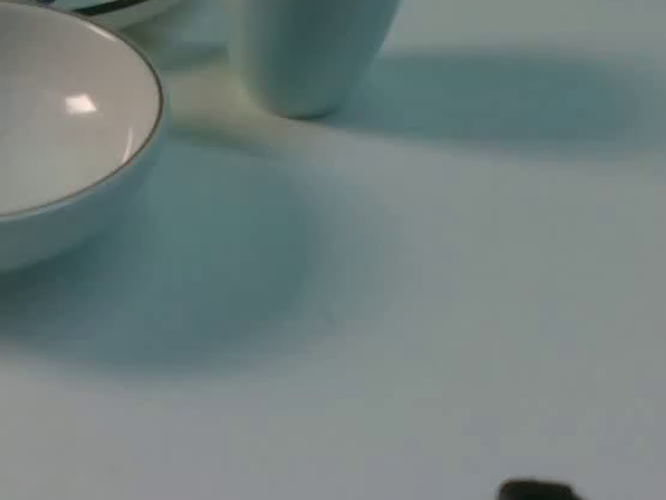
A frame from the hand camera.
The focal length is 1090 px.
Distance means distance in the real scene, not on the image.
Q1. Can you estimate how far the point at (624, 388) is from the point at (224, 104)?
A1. 7.2in.

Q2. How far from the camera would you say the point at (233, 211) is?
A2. 14.2in.

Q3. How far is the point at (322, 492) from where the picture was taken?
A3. 10.8in.

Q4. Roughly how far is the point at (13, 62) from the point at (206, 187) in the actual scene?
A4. 3.1in.

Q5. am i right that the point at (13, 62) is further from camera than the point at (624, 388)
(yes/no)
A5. Yes.

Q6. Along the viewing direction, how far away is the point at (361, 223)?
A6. 14.3in.

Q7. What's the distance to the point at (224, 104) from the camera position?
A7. 16.2in.

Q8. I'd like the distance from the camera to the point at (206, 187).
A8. 14.6in.

